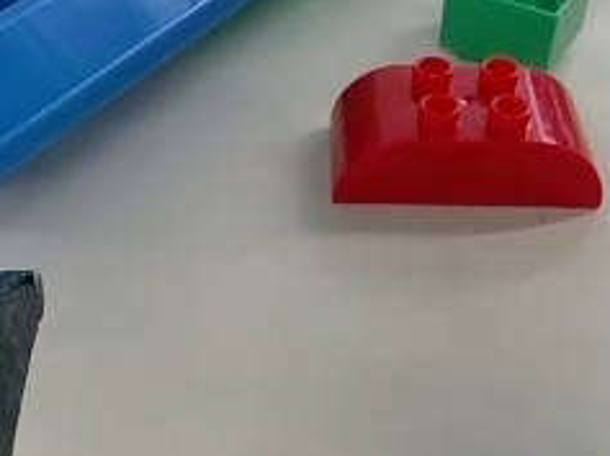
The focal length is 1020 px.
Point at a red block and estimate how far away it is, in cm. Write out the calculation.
Location: (431, 130)
Endpoints: (333, 128), (582, 133)
Span in the image = sqrt((582 - 333)**2 + (133 - 128)**2) = 249 px
Physical span ~ 5.8 cm
Depth = focal length * physical span / span in the image = 1020 * 5.8 / 249 = 23.8 cm
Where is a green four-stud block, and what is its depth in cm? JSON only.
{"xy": [518, 1], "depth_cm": 27.5}
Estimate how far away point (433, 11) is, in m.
0.300
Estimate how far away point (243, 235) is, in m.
0.229
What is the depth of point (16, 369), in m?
0.095
